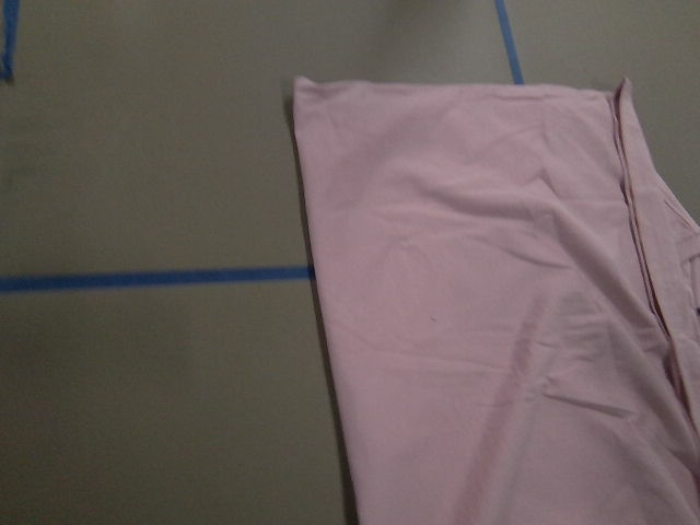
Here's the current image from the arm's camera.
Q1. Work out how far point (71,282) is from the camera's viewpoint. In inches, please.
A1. approximately 11.9 in

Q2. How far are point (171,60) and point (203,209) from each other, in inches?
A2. approximately 4.4 in

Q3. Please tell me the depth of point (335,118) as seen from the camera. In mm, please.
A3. approximately 375 mm

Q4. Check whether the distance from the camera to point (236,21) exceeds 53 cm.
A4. no

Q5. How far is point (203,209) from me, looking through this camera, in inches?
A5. approximately 13.1 in

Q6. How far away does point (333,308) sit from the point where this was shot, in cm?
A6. approximately 33.6 cm

